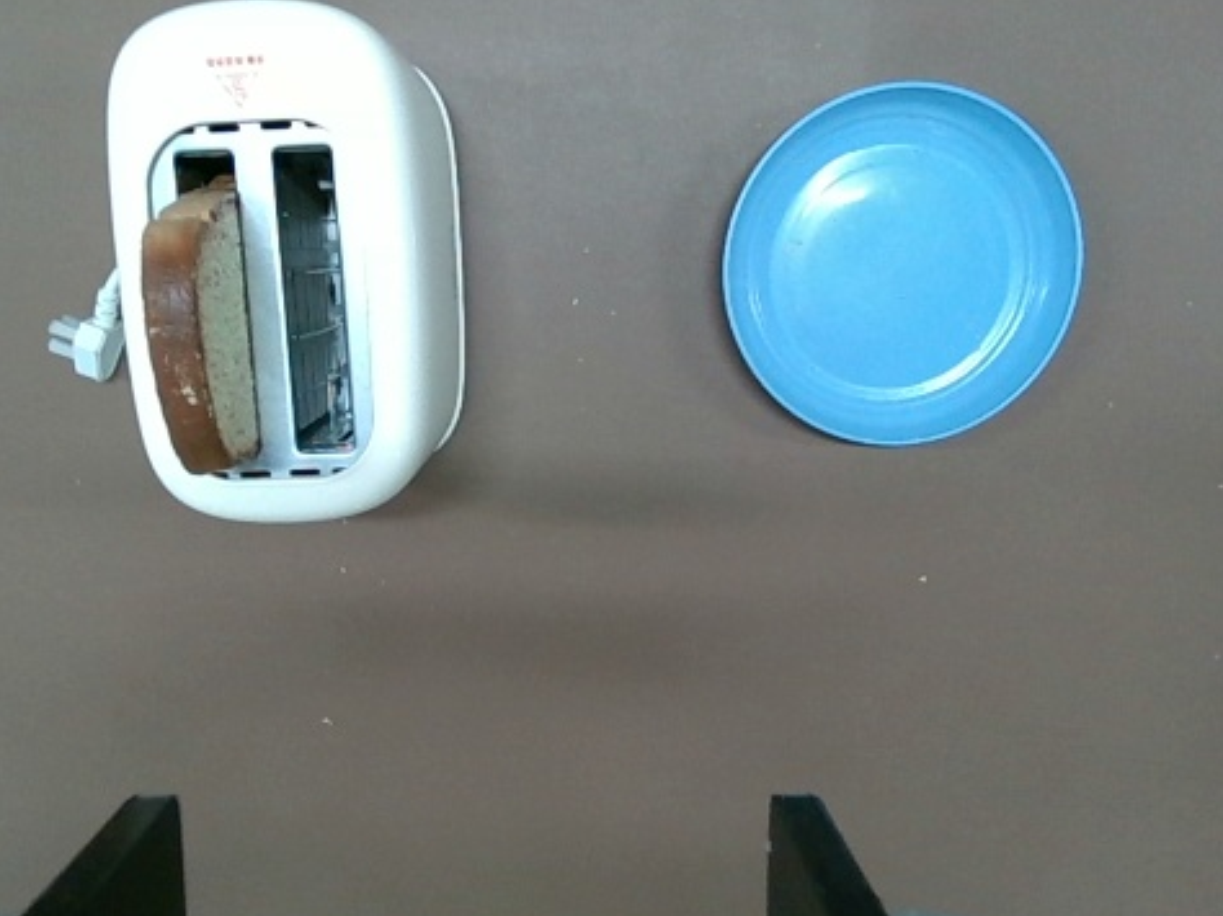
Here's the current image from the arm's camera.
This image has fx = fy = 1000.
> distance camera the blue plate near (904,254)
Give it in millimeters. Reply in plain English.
The camera is separated from the blue plate near (904,254) by 564 millimeters.
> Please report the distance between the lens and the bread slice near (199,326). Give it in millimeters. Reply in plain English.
The bread slice near (199,326) appears at a camera distance of 358 millimeters.
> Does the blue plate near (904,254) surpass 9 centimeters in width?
Yes
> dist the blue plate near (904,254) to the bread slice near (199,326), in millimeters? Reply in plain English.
Measured point to point, the blue plate near (904,254) and the bread slice near (199,326) are 392 millimeters apart.
